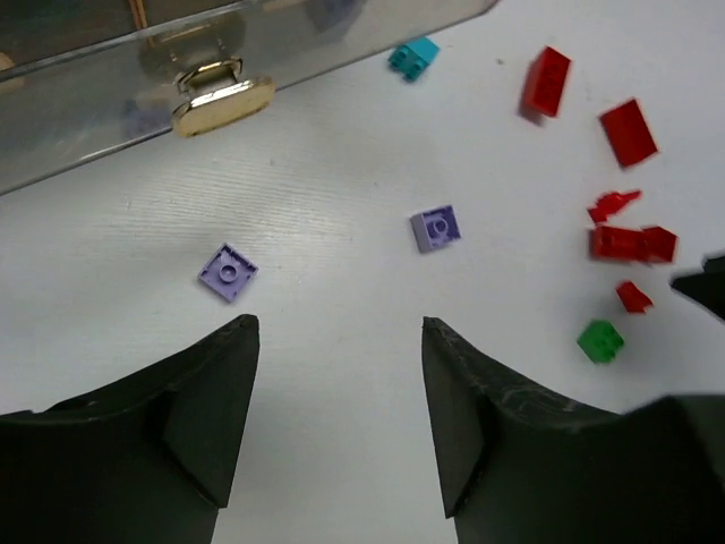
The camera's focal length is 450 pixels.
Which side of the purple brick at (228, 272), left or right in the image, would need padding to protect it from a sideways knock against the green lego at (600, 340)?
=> right
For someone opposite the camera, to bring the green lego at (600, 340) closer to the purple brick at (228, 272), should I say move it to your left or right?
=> right
